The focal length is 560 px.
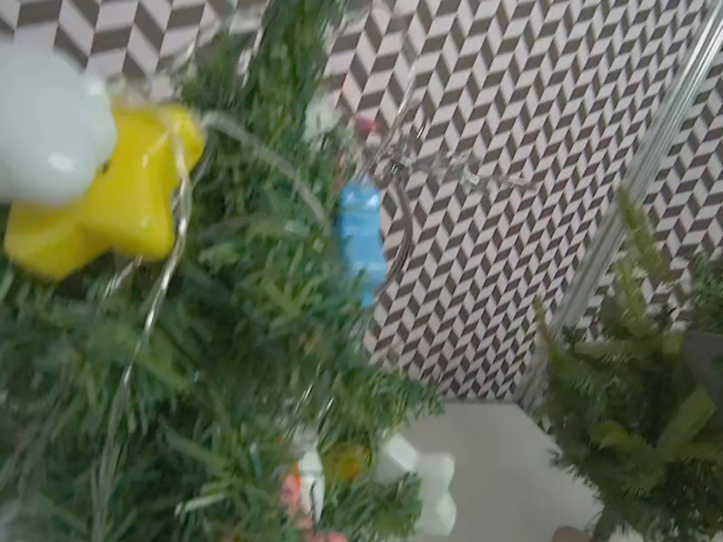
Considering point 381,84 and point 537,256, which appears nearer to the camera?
point 381,84

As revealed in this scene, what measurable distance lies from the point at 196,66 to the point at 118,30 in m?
0.337

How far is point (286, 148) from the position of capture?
0.196 metres

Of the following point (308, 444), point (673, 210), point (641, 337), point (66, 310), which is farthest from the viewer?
point (673, 210)

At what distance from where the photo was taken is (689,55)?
2.737 ft

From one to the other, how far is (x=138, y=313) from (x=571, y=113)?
0.745m

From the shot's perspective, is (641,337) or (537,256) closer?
(641,337)

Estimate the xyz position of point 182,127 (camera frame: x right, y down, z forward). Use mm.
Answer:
(-55, -42, 177)

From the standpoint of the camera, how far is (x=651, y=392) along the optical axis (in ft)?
1.593

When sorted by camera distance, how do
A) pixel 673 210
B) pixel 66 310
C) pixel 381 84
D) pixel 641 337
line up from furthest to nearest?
1. pixel 673 210
2. pixel 381 84
3. pixel 641 337
4. pixel 66 310

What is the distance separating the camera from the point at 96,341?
0.531 feet

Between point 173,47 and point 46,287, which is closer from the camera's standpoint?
point 46,287

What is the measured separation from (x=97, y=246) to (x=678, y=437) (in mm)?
459

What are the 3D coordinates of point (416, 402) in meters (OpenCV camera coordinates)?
(0.027, 0.059, 0.273)

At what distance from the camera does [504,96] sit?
0.715 m

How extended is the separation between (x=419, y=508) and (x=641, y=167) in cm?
77.8

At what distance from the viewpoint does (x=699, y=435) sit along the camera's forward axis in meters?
0.452

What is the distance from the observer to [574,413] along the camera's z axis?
521 mm

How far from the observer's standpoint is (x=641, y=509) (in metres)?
0.484

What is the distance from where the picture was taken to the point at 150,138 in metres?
0.171

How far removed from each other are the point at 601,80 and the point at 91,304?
78.9 centimetres

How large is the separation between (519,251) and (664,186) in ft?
0.811

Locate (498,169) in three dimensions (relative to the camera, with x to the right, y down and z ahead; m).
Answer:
(0.190, -0.131, 0.765)
